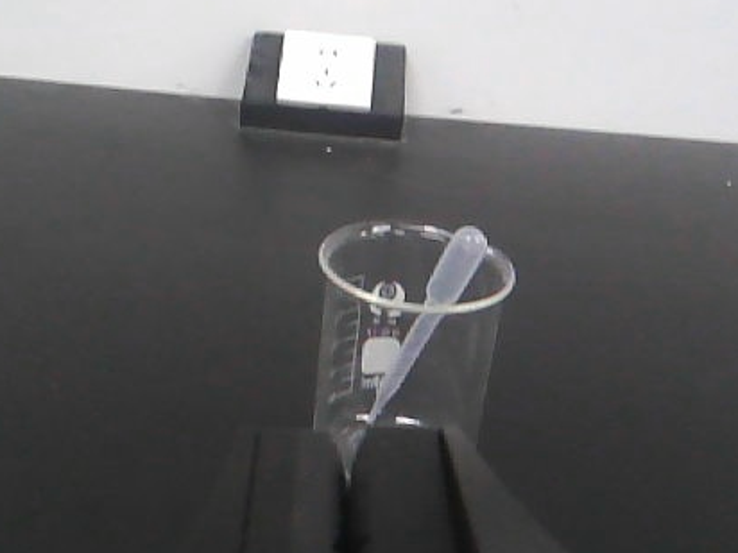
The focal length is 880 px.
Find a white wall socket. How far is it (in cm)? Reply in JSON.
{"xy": [325, 67], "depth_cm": 80.4}
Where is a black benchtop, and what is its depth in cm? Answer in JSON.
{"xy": [47, 285], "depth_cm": 49.5}
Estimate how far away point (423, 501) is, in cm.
9.7
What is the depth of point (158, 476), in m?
0.358
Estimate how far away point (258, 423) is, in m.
0.397
